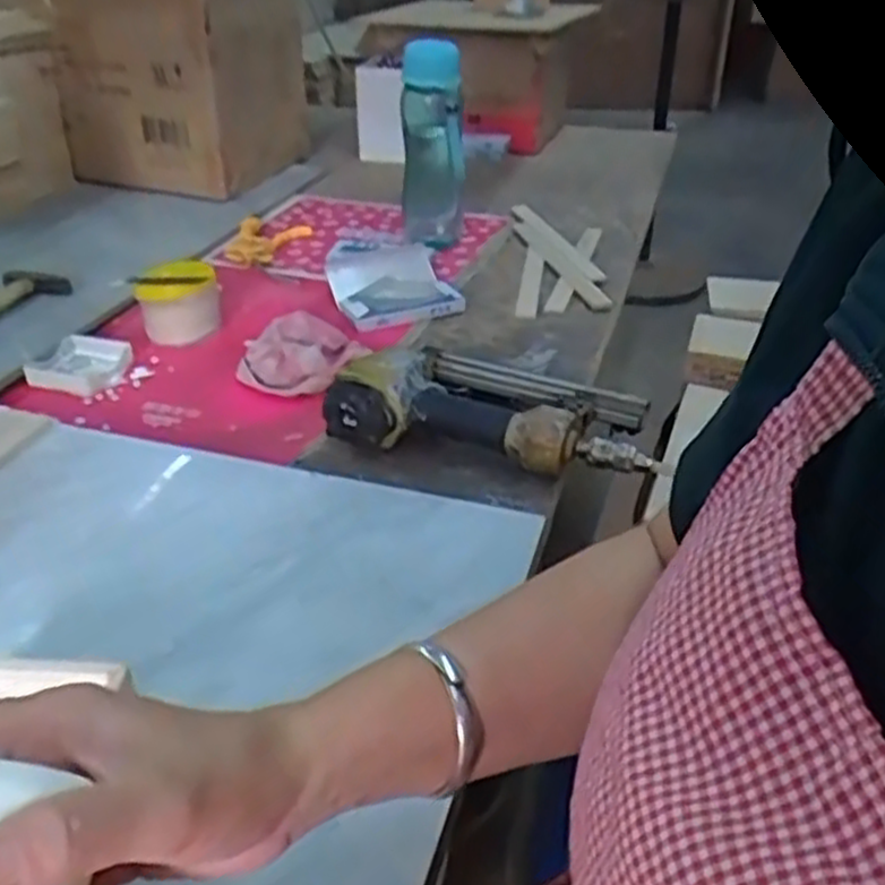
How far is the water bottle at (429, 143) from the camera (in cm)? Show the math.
Endpoints: (432, 39), (436, 249)
Physical span: about 25.8 cm
Apparent span = sqrt((436 - 432)^2 + (249 - 39)^2) = 210 px
Focal length: about 860 px
Depth = focal length * physical span / apparent span = 860 * 25.8 / 210 = 105.7 cm
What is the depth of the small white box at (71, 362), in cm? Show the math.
Endpoints: (24, 365), (121, 379)
Physical span: about 9.5 cm
Apparent span = sqrt((121 - 24)^2 + (379 - 365)^2) = 98 px
Depth = focal length * physical span / apparent span = 860 * 9.5 / 98 = 83.4 cm
